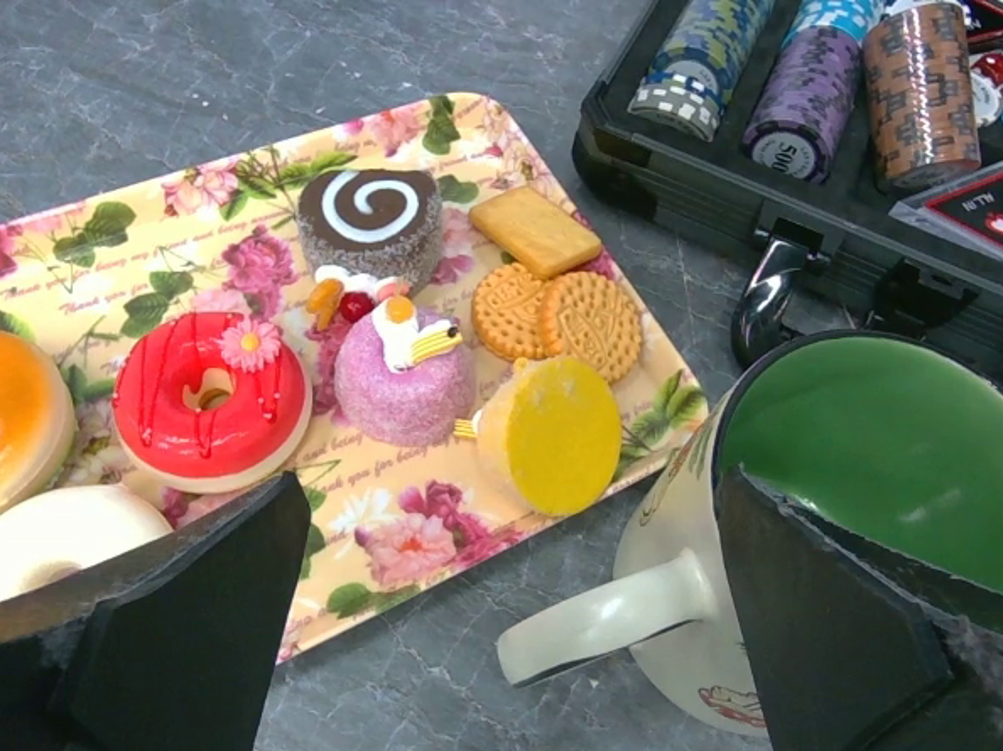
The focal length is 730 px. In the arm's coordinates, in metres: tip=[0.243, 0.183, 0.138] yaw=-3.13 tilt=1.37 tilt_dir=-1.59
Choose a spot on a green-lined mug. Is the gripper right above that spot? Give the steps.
Green-lined mug: pixel (856, 421)
Where the gripper would land: (472, 619)
Error right in the image ~ 0.120 m
Error up in the image ~ 0.051 m
Image right, in the arm's axes = (cos(yaw), sin(yaw)) = (cos(-3.13), sin(-3.13)) = (-1.000, -0.012)
Image up, in the arm's axes = (-sin(yaw), cos(yaw)) = (0.012, -1.000)
Move = error right * image right + error up * image up = 0.120 * (-1.000, -0.012) + 0.051 * (0.012, -1.000) = (-0.119, -0.052) m
New position = tip + move = (0.243, 0.183) + (-0.119, -0.052) = (0.124, 0.131) m
Distance to move = sqrt((-0.119)**2 + (-0.052)**2) = 0.130 m
Lined up (within 0.02 m)? 0.130 >= 0.02, so no
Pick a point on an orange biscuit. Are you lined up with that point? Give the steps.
Orange biscuit: pixel (588, 313)
Where the gripper would land: (472, 619)
Error right in the image ~ 0.042 m
Error up in the image ~ 0.117 m
Image right, in the arm's axes = (cos(yaw), sin(yaw)) = (cos(-3.13), sin(-3.13)) = (-1.000, -0.012)
Image up, in the arm's axes = (-sin(yaw), cos(yaw)) = (0.012, -1.000)
Move = error right * image right + error up * image up = 0.042 * (-1.000, -0.012) + 0.117 * (0.012, -1.000) = (-0.041, -0.118) m
New position = tip + move = (0.243, 0.183) + (-0.041, -0.118) = (0.202, 0.065) m
Distance to move = sqrt((-0.041)**2 + (-0.118)**2) = 0.125 m
Lined up (within 0.02 m)? 0.125 >= 0.02, so no
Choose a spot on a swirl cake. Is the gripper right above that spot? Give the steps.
Swirl cake: pixel (370, 211)
Where the gripper would land: (472, 619)
Error right in the image ~ -0.047 m
Error up in the image ~ 0.151 m
Image right, in the arm's axes = (cos(yaw), sin(yaw)) = (cos(-3.13), sin(-3.13)) = (-1.000, -0.012)
Image up, in the arm's axes = (-sin(yaw), cos(yaw)) = (0.012, -1.000)
Move = error right * image right + error up * image up = -0.047 * (-1.000, -0.012) + 0.151 * (0.012, -1.000) = (0.049, -0.150) m
New position = tip + move = (0.243, 0.183) + (0.049, -0.150) = (0.292, 0.033) m
Distance to move = sqrt(0.049**2 + (-0.150)**2) = 0.158 m
Lined up (within 0.02 m)? 0.158 >= 0.02, so no
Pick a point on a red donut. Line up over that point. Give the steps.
Red donut: pixel (210, 397)
Where the gripper would land: (472, 619)
Error right in the image ~ -0.100 m
Error up in the image ~ 0.075 m
Image right, in the arm's axes = (cos(yaw), sin(yaw)) = (cos(-3.13), sin(-3.13)) = (-1.000, -0.012)
Image up, in the arm's axes = (-sin(yaw), cos(yaw)) = (0.012, -1.000)
Move = error right * image right + error up * image up = -0.100 * (-1.000, -0.012) + 0.075 * (0.012, -1.000) = (0.101, -0.074) m
New position = tip + move = (0.243, 0.183) + (0.101, -0.074) = (0.344, 0.109) m
Distance to move = sqrt(0.101**2 + (-0.074)**2) = 0.125 m
Already lined up (within 0.02 m)? 0.125 >= 0.02, so no
